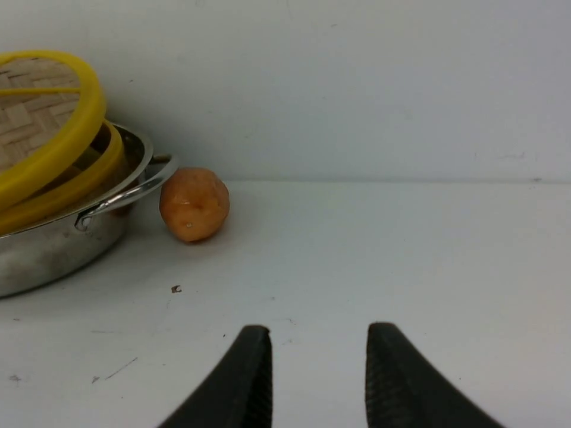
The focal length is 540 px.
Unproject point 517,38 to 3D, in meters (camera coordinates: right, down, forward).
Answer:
(0.218, -0.165, 0.506)

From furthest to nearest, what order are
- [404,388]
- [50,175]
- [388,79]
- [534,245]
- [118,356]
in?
[388,79], [534,245], [50,175], [118,356], [404,388]

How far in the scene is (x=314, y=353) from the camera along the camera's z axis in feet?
1.183

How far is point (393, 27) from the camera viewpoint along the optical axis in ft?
1.702

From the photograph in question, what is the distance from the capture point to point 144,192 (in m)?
0.445

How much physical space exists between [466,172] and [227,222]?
0.265 metres

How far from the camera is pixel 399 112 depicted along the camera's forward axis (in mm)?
563

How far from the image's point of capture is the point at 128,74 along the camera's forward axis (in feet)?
1.921

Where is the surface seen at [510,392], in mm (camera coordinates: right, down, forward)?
(135, 107, 319)

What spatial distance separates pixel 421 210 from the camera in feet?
1.755

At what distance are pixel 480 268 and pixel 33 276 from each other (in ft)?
1.169

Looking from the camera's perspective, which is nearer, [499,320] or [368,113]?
[499,320]

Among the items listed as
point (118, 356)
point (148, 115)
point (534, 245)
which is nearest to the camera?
point (118, 356)

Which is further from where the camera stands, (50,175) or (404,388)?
(50,175)

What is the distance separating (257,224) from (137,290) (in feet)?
0.456

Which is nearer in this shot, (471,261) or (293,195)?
(471,261)

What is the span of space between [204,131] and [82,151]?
190mm

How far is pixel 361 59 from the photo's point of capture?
0.540m

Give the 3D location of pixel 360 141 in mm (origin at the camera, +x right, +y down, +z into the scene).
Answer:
(82, -79, 587)

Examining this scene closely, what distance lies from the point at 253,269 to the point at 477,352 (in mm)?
192

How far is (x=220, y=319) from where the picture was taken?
39.9cm

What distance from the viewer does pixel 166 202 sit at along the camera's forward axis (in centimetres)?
47.4

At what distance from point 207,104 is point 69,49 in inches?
5.99
